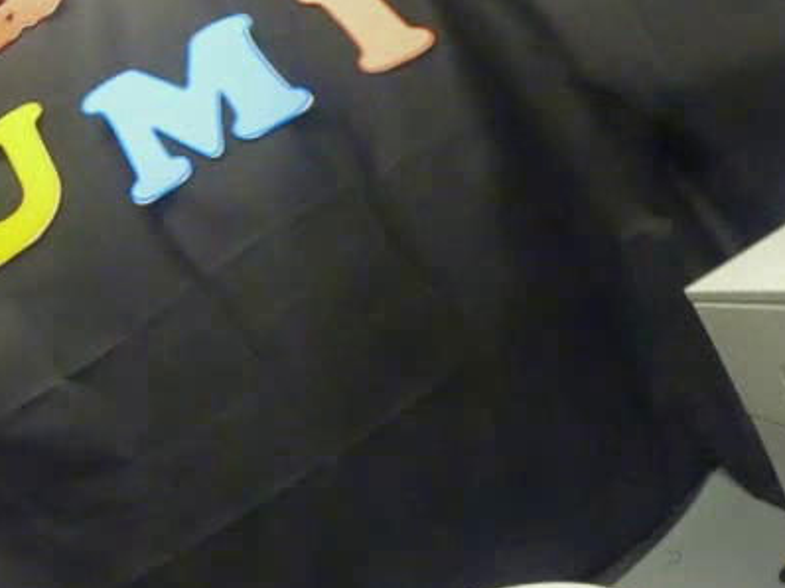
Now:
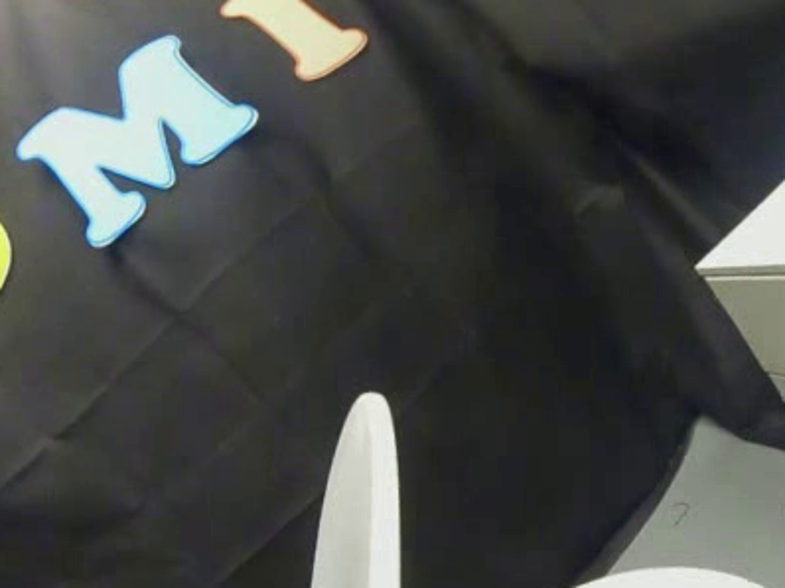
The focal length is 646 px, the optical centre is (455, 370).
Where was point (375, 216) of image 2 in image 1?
[416, 212]
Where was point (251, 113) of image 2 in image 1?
[307, 97]
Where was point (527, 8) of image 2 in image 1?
[599, 24]
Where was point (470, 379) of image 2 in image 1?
[480, 388]
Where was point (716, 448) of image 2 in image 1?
[726, 502]
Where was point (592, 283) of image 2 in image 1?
[626, 310]
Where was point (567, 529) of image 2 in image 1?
[551, 555]
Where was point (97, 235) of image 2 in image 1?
[141, 193]
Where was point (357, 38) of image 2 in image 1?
[425, 37]
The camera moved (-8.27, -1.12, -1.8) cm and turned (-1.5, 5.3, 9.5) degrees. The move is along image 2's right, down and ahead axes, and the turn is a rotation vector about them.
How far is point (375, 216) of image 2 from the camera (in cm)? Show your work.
Same point in image 1: (416, 212)
Lens distortion: too large to triangulate
Depth ≈ 108.6 cm
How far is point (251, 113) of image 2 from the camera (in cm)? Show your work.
Same point in image 1: (307, 97)
Lens distortion: too large to triangulate
Depth ≈ 102.1 cm
